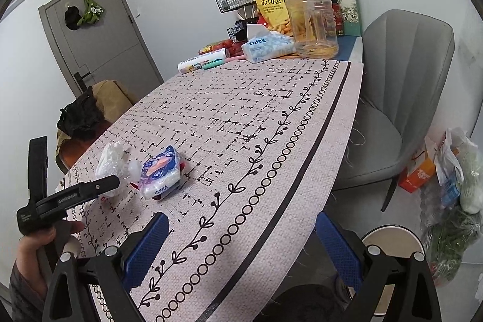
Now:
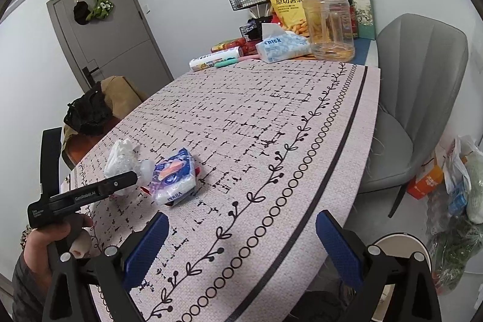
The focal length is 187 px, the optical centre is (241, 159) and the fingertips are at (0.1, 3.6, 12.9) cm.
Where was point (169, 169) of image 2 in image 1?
[156, 165]
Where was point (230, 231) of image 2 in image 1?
[212, 220]
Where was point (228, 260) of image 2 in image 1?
[210, 247]
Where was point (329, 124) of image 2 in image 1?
[309, 117]
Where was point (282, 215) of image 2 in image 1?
[261, 204]
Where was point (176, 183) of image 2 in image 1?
[163, 177]
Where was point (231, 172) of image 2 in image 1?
[214, 166]
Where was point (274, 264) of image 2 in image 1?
[254, 250]
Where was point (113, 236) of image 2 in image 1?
[106, 232]
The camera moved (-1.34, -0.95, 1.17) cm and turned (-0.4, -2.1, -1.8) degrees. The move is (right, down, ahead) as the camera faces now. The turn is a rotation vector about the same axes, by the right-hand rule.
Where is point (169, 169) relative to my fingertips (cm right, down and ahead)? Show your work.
Same point in image 1: (156, 165)
Lens distortion: small
Corrected for the turn = (156, 165) rotated by (0.4, 2.1, 1.8) degrees = (164, 161)
Disparity in y = 161 − 169 = -8 px, too small to triangulate
Depth ≈ 22.5 cm
Right of the camera ≈ -9.1 cm
Down from the camera ≈ 1.3 cm
From the fingertips = (right, down, depth) − fingertips = (-9.1, 1.3, 22.5) − (0.1, 3.6, 12.9) = (-9.2, -2.3, 9.6) cm
Between the fingers? no
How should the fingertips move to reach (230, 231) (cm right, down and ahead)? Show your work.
Same point in image 1: (212, 220)
Lens distortion: small
Corrected for the turn = (212, 220) rotated by (0.4, 2.1, 1.8) degrees = (217, 217)
Disparity in y = 217 − 231 = -14 px
Pixels from centre = 217 − 159 = 58 px
Depth = (focal length × move down − pixels from centre × move ahead) / disparity = (187 × (-0.95) − 58 × 1.17) / (-14) = (-177.65 − 67.86) / (-14) = -245.51 / (-14) = 17.5 cm
Right of the camera ≈ -1.1 cm
Down from the camera ≈ 7.2 cm
From the fingertips = (right, down, depth) − fingertips = (-1.1, 7.2, 17.5) − (0.1, 3.6, 12.9) = (-1.2, 3.6, 4.6) cm
Between the fingers? no
